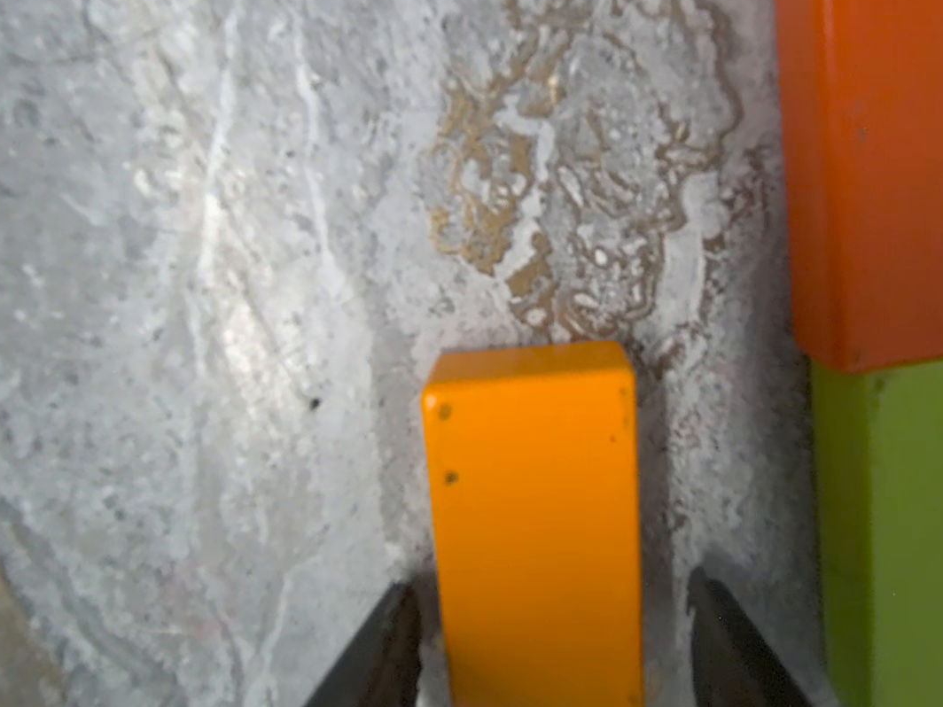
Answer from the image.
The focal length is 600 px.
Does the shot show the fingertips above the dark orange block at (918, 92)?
nope

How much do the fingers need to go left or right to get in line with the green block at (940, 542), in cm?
right by 5.4 cm

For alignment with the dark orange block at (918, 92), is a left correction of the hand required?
nope

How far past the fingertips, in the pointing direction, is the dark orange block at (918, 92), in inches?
approximately 0.5 in

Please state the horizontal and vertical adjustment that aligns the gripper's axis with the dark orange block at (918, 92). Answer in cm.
right by 4.4 cm; up by 7.4 cm

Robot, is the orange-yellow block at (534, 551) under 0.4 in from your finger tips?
nope

